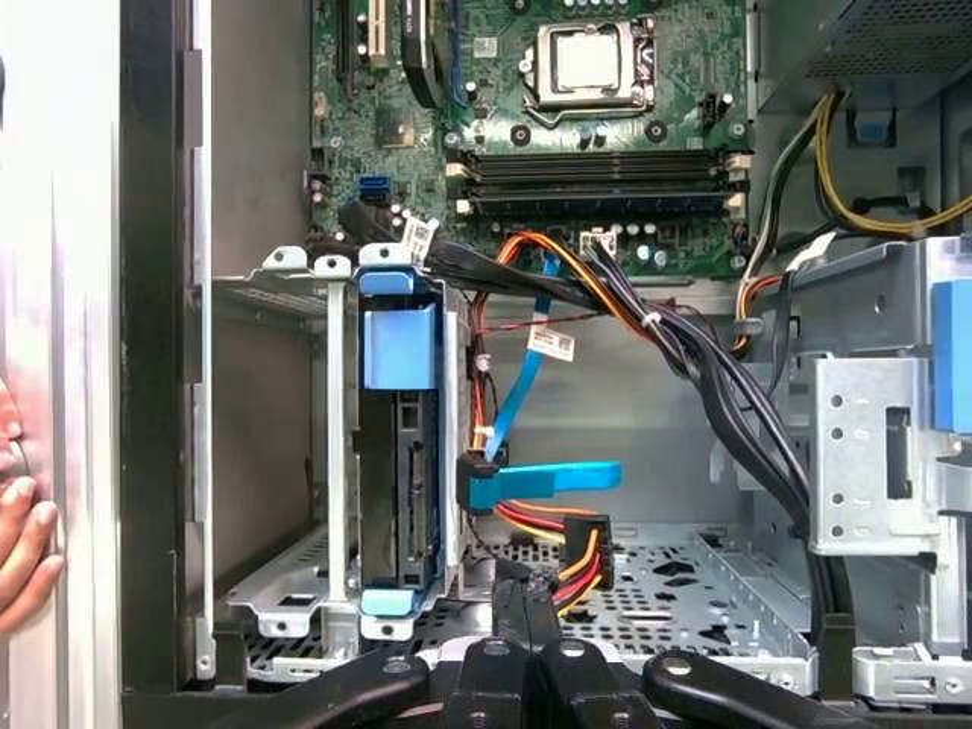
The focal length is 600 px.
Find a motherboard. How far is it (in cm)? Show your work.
Position in the image: (571, 120)
Opposite edges: (313, 138), (747, 138)
Apparent span = 747 - 313 = 434 px
True span: about 24.2 cm
Depth = focal length * true span / apparent span = 600 * 24.2 / 434 = 33.5 cm
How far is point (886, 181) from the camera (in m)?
0.330
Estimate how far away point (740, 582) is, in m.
0.254
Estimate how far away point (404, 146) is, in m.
0.338
